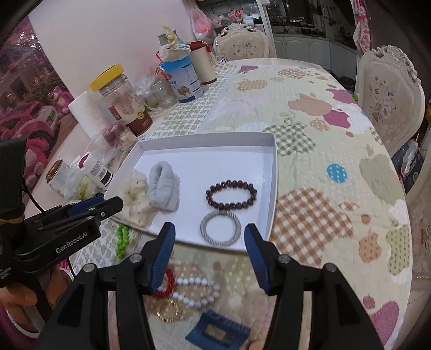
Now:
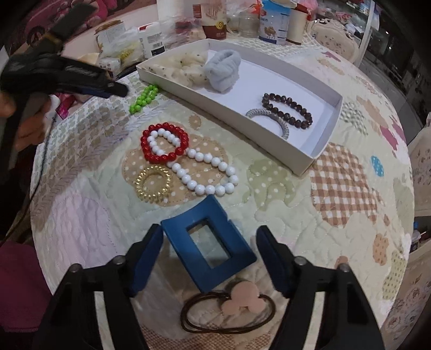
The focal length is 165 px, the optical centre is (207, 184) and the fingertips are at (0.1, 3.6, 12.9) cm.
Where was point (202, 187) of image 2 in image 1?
[198, 303]
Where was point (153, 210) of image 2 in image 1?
[178, 325]
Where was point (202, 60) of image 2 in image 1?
[143, 186]
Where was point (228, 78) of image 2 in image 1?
[171, 197]
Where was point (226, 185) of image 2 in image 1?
[213, 294]
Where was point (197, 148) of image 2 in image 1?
[182, 275]
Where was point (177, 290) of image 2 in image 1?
out of view
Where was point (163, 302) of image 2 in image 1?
out of view
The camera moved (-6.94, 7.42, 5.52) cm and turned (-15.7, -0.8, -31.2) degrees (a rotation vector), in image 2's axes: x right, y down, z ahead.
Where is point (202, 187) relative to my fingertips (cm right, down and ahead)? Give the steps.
Same point in image 1: (198, 303)
Lens distortion: too large to triangulate
Depth ≈ 15.2 cm
Right of the camera = (x - centre x) * depth / focal length = (202 - 207) * 15.2 / 165 = -0.5 cm
Down from the camera = (y - centre y) * depth / focal length = (187 - 184) * 15.2 / 165 = 0.3 cm
Offset = (right, down, depth) - fingertips = (-0.5, 0.3, 15.2) - (0.1, 3.6, 12.9) = (-0.6, -3.3, 2.3) cm
Between the fingers? no
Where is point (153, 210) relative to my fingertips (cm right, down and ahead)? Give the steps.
Same point in image 1: (178, 325)
Lens distortion: too large to triangulate
Depth ≈ 15.3 cm
Right of the camera ≈ -5.2 cm
Down from the camera ≈ 2.6 cm
Offset = (right, down, depth) - fingertips = (-5.2, 2.6, 15.3) - (0.1, 3.6, 12.9) = (-5.3, -1.0, 2.4) cm
Between the fingers? no
